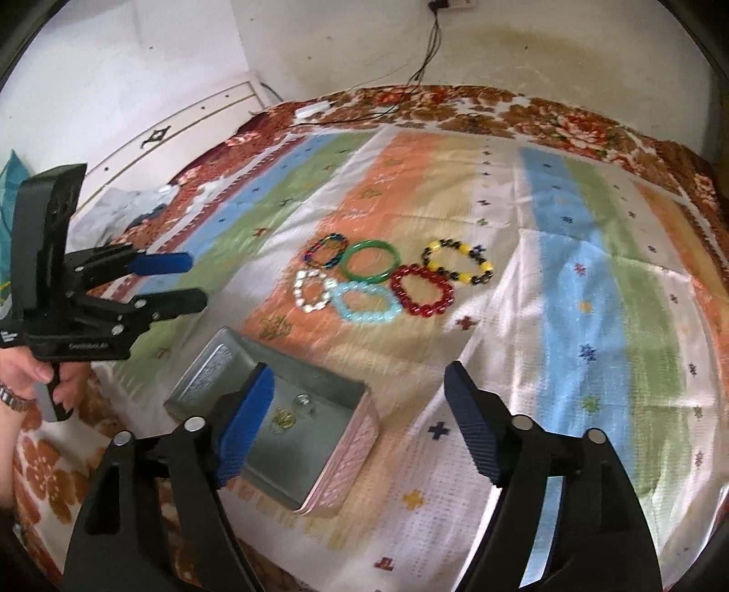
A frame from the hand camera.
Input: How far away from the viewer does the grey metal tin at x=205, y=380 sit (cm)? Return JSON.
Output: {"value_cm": 20.0}
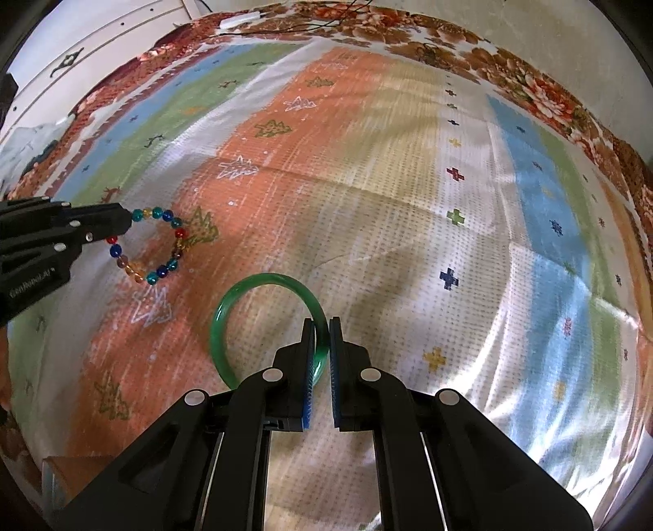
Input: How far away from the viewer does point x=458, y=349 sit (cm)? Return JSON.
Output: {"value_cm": 13.8}
